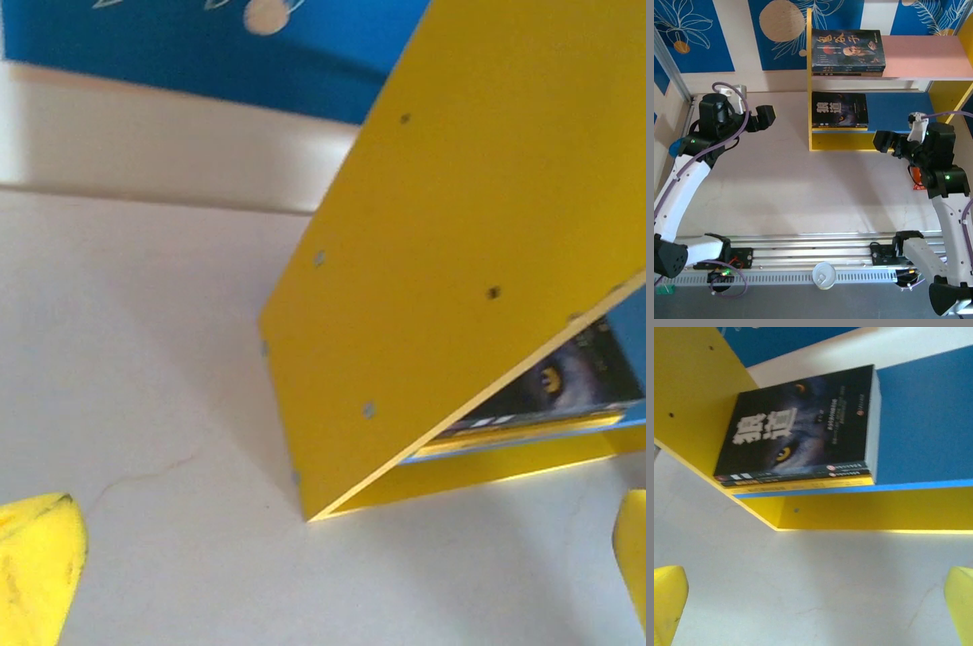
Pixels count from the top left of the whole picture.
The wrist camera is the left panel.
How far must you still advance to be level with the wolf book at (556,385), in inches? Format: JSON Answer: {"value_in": 9.7}
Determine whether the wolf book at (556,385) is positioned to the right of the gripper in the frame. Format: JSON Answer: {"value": true}
